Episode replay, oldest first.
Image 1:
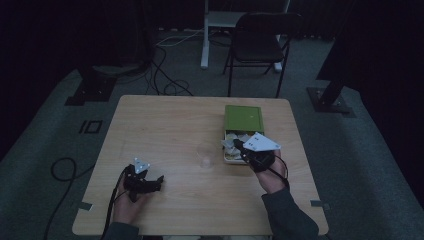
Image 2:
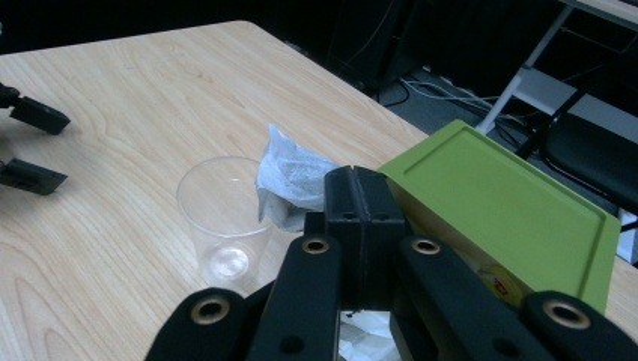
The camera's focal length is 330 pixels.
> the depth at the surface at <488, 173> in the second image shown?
0.241 m
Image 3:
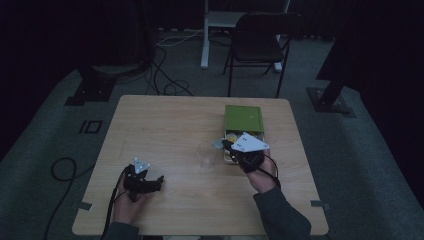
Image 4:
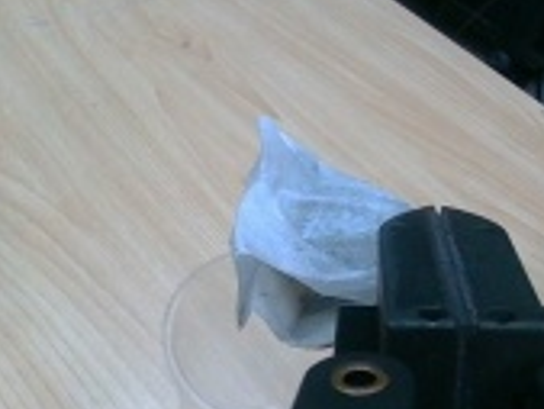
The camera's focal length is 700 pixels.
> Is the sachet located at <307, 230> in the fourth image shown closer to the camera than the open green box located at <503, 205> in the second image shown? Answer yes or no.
yes
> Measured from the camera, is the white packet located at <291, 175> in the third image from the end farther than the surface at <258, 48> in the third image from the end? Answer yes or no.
no
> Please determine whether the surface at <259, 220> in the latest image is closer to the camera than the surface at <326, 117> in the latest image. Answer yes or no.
yes
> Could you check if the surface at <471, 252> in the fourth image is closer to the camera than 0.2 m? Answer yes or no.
yes
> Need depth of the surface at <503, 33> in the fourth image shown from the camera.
1.615 m
